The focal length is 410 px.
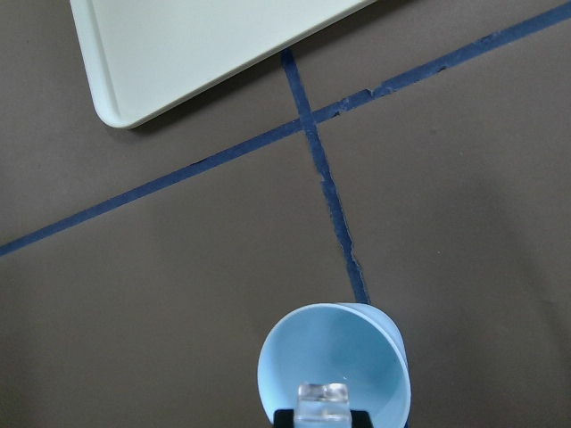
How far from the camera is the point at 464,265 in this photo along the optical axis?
261mm

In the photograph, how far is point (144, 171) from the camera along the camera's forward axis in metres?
0.35

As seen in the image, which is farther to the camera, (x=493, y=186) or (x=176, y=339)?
(x=176, y=339)

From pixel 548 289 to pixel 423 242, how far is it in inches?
2.96

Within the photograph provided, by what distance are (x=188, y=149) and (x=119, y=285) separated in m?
0.13

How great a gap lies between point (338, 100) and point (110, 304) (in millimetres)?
254

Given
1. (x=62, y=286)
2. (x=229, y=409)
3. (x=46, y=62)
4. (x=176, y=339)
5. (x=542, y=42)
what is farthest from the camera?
(x=46, y=62)

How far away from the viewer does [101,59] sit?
375mm

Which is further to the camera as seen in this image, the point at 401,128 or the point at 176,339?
the point at 176,339

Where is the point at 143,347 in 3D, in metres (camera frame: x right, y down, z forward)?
(-0.118, 0.111, 0.339)

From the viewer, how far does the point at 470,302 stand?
25.8 centimetres

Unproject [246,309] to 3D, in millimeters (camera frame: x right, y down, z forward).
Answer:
(-30, 73, 310)

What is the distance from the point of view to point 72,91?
390 mm

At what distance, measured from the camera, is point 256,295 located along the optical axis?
308mm

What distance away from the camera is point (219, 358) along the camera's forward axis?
315 millimetres

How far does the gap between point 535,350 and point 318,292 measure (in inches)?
5.36

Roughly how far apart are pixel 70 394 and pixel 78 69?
0.976ft

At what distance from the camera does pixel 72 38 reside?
0.40 meters

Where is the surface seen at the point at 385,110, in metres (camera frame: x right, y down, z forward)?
(0.069, -0.071, 0.286)

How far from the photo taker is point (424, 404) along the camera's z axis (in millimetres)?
262

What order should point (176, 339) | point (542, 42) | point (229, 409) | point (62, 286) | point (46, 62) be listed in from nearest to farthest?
point (542, 42)
point (229, 409)
point (176, 339)
point (62, 286)
point (46, 62)

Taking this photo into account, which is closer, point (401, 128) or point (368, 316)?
point (368, 316)

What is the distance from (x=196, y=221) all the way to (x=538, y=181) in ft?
0.79
